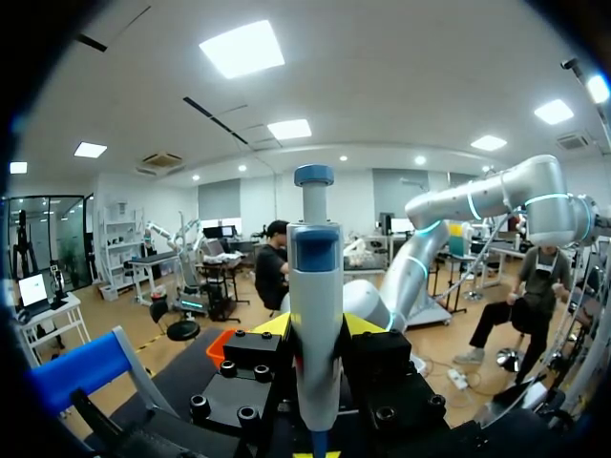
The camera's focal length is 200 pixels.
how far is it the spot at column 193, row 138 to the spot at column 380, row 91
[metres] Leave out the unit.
2.79
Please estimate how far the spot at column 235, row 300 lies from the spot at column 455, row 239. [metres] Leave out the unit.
3.19
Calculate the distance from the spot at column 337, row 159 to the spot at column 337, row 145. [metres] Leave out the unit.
0.83
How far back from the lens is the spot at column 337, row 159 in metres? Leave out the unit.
4.32
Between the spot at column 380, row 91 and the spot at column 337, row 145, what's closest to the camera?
spot at column 380, row 91
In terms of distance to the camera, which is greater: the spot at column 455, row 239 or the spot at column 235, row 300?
spot at column 235, row 300
